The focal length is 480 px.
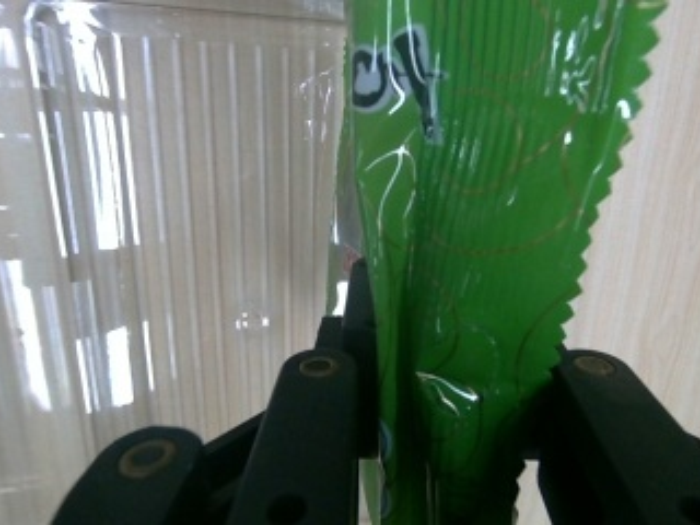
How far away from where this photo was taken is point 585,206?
0.202 feet

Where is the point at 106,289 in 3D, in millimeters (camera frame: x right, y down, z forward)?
(-103, 12, 209)

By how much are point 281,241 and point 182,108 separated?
0.066 metres

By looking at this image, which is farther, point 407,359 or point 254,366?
point 254,366

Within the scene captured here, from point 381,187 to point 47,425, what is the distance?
22.6cm

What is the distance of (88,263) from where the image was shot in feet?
0.673

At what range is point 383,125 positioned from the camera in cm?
6.3

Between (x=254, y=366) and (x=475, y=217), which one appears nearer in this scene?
(x=475, y=217)

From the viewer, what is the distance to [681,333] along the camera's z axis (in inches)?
10.15

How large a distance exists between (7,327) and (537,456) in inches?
8.59

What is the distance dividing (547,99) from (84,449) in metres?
0.250

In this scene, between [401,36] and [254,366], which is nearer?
[401,36]

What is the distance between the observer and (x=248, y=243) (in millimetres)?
211

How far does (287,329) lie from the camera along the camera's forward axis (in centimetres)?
22.5

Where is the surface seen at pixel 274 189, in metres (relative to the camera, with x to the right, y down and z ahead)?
(-0.032, -0.031, 0.206)

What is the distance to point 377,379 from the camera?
75 mm

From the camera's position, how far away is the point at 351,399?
0.216 ft
